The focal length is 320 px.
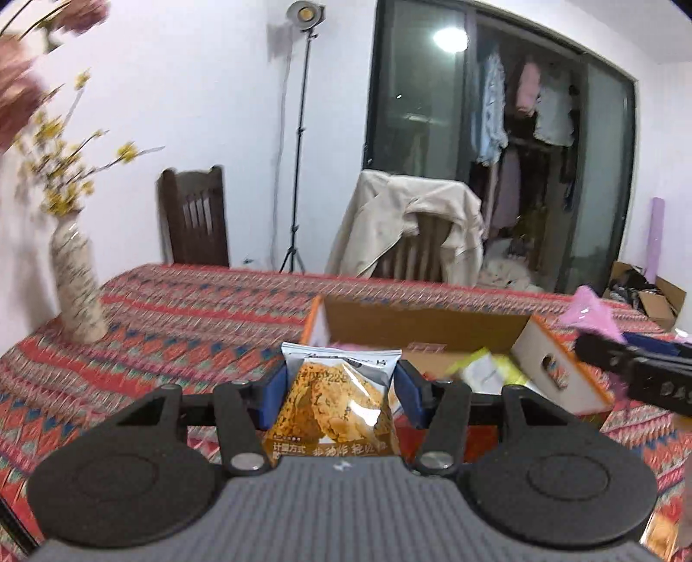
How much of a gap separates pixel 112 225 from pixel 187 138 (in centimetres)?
42.2

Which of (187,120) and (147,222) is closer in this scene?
(147,222)

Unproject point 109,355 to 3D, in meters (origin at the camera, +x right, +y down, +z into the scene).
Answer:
(-0.321, 0.092, 0.352)

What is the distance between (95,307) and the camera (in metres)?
0.371

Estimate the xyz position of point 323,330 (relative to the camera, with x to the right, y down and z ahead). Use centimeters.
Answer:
(-2.7, 5.7, 43.2)

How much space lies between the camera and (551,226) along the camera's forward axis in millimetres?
3287

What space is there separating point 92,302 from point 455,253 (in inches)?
46.62

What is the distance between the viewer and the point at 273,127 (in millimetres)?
1588

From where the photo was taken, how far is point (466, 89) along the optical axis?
172.2cm

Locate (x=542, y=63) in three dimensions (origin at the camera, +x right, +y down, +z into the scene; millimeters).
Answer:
(1827, -2069, 2006)

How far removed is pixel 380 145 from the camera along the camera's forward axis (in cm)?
189.2

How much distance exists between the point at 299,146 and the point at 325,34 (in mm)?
748

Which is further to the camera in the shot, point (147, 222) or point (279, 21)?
point (279, 21)

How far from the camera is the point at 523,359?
0.423 m

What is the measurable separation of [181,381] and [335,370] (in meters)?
0.292

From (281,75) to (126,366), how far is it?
1.749m

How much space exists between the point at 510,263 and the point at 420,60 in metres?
2.560

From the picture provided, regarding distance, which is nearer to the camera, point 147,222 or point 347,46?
point 147,222

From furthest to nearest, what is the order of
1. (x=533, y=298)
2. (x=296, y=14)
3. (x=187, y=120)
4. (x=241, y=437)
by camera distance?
(x=296, y=14), (x=187, y=120), (x=533, y=298), (x=241, y=437)

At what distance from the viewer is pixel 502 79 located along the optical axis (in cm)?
208.2

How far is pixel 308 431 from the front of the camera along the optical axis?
0.111m

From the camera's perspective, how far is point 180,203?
775 mm

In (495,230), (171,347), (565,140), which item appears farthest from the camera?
(495,230)
